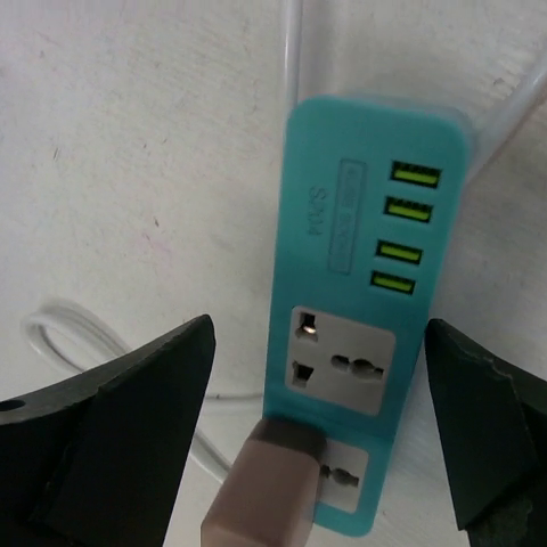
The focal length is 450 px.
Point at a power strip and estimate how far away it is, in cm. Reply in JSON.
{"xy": [376, 165], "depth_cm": 11.6}
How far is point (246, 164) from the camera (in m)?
0.18
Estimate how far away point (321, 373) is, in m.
0.15
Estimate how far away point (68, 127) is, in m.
0.21
